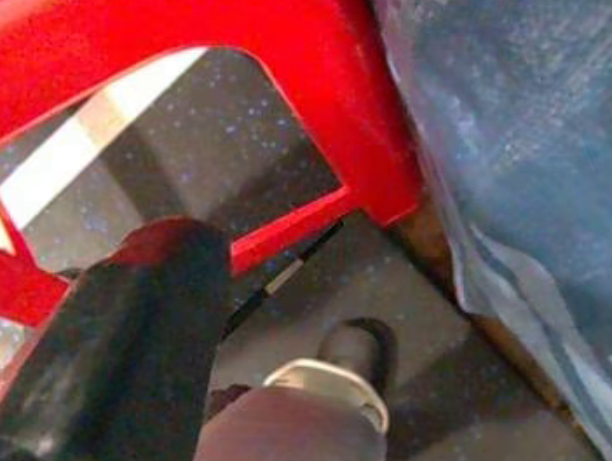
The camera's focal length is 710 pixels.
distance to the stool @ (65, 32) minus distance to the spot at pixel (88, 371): 20 cm
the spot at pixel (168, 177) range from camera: 67 cm
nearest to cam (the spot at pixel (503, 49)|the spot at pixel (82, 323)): the spot at pixel (82, 323)
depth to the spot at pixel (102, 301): 7 cm
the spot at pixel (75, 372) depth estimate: 6 cm
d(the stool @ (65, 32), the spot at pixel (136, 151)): 42 cm
